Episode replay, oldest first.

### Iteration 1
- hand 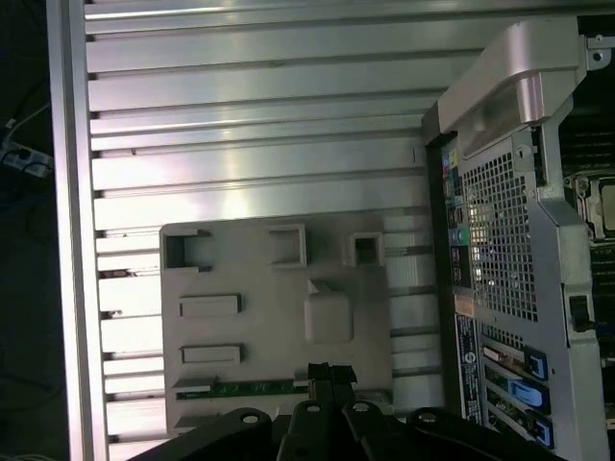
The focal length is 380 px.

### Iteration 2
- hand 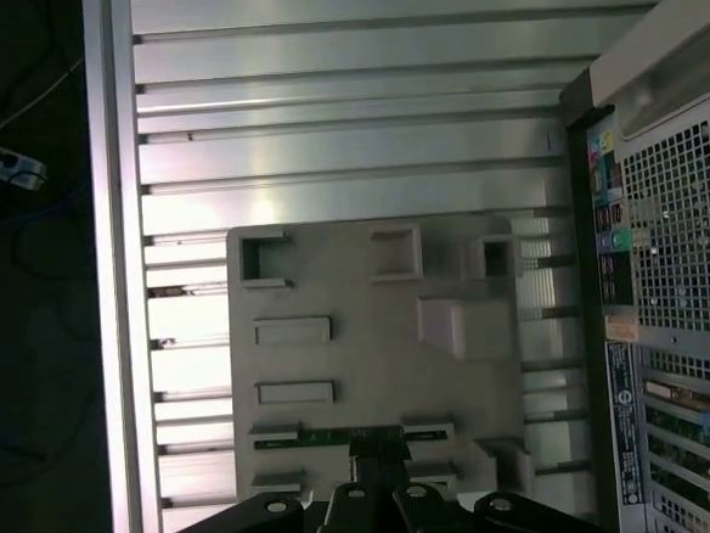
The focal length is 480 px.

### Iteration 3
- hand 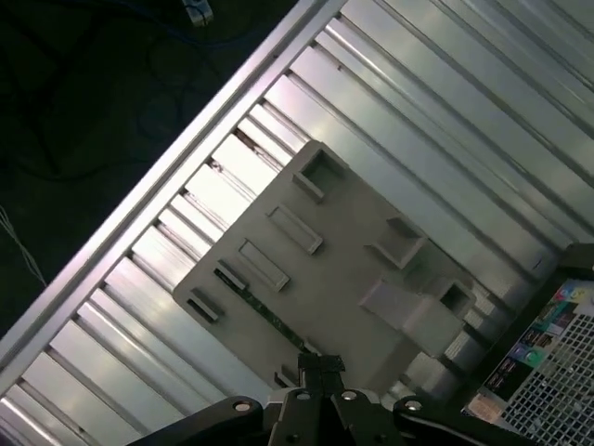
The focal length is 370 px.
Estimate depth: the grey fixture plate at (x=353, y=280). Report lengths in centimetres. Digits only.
35.4
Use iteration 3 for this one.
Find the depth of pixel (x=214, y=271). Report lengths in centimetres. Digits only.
32.7
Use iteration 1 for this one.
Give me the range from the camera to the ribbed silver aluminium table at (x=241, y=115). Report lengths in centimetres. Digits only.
37.8
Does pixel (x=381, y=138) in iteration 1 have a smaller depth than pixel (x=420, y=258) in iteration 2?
No
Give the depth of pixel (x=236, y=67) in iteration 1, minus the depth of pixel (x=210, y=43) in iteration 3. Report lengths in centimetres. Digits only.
-79.2
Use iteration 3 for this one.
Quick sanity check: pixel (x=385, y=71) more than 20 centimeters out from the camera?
Yes
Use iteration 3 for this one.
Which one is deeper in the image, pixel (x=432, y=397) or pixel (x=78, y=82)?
pixel (x=78, y=82)
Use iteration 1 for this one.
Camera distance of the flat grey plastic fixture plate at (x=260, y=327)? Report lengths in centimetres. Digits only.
36.2
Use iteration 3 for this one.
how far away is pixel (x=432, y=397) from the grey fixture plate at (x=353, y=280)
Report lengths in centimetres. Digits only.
14.1
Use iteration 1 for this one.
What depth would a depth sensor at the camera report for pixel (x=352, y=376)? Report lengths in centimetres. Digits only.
14.9
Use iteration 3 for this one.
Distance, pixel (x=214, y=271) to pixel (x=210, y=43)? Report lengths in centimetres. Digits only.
107.4
